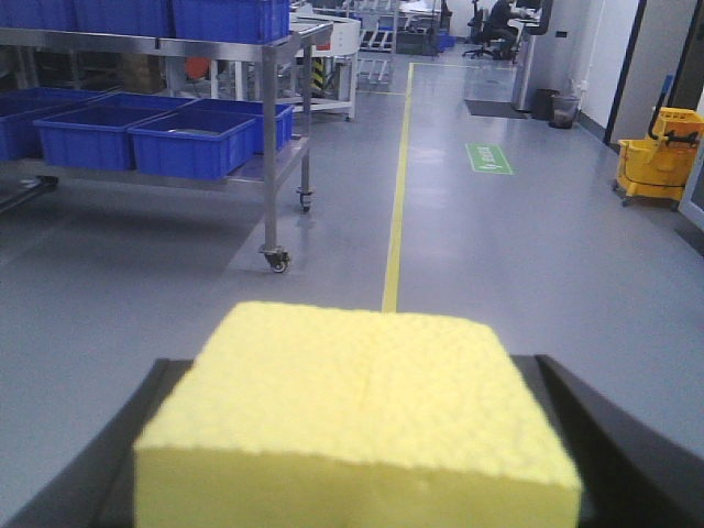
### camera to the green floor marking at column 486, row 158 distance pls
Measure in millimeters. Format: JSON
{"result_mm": 3736}

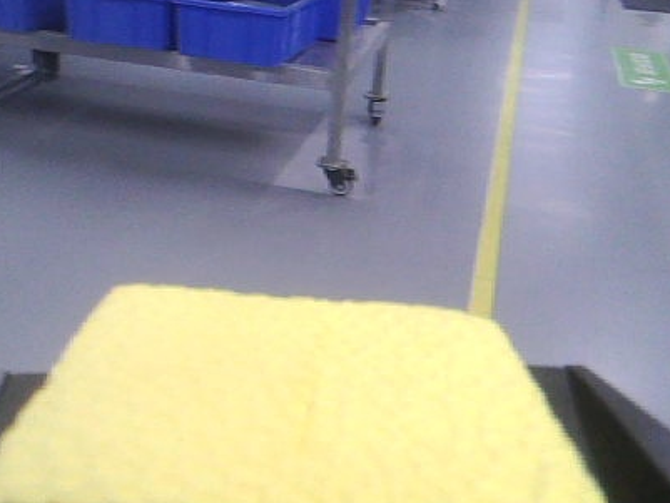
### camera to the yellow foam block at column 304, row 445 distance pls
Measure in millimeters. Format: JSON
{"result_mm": 84}

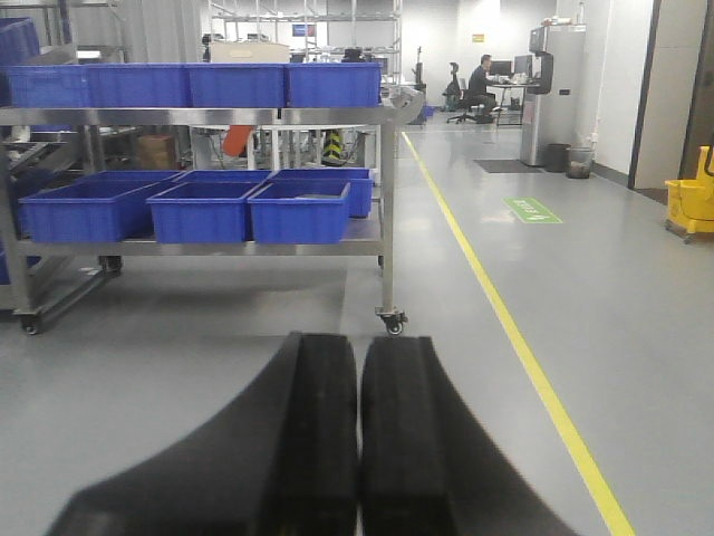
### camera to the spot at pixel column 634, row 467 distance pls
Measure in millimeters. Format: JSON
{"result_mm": 1454}

